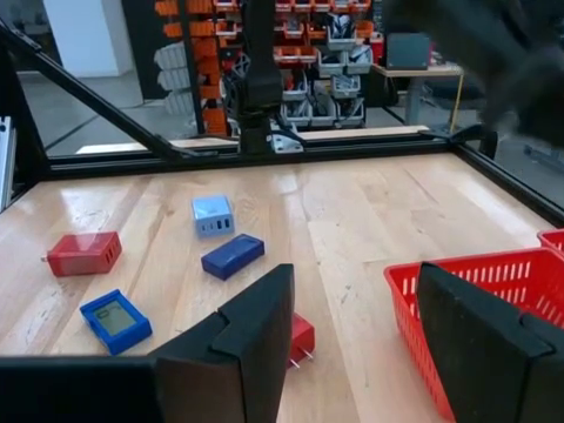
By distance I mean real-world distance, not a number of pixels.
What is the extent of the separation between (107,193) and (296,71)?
1768 mm

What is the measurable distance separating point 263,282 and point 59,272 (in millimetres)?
397

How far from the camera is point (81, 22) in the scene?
176.70 inches

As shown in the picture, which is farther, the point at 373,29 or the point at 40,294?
the point at 373,29

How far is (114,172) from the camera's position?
2.179ft

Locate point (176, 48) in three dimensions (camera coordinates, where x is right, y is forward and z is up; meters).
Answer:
(-0.658, 2.479, 1.031)

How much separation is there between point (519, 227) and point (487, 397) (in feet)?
1.486

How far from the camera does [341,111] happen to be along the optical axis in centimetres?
228.9

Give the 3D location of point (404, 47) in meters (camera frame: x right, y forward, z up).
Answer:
(0.681, 2.047, 0.907)

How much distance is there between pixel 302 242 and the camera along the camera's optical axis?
44.8 cm

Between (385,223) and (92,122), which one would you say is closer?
(385,223)

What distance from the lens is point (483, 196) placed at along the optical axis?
518mm

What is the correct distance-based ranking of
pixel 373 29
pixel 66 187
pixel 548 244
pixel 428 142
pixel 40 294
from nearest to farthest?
pixel 548 244, pixel 40 294, pixel 66 187, pixel 428 142, pixel 373 29

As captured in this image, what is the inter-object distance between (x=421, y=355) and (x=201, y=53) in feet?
8.246

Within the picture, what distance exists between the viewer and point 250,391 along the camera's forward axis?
65mm

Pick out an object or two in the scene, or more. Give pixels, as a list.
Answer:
- tray (529, 308)

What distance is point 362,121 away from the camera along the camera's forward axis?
2.319 m

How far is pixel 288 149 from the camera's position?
677mm
